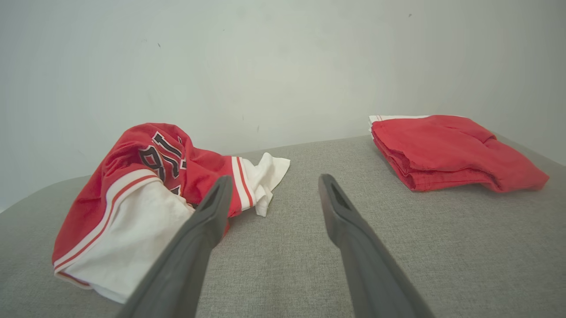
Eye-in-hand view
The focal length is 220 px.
(1) What's the depth to the point at (163, 111)? Measure in cm. Digits only.
Solution: 57.9
(2) What depth does the camera see the point at (238, 252) at? Measure in cm. Digits only.
Solution: 21.4
(3) From where this photo was taken, how far away is the point at (366, 108)? Measure in cm. Digits only.
Solution: 54.3
(4) Which sits further from the lens, the point at (50, 247) or the point at (264, 261)?
Solution: point at (50, 247)
(5) Determine whether the point at (128, 20) is positioned at a distance of less than 22 cm from the camera. Return a boolean.
Solution: False
(6) What is the depth value of the point at (194, 166)? Measure in cm. Digits only.
Solution: 23.4
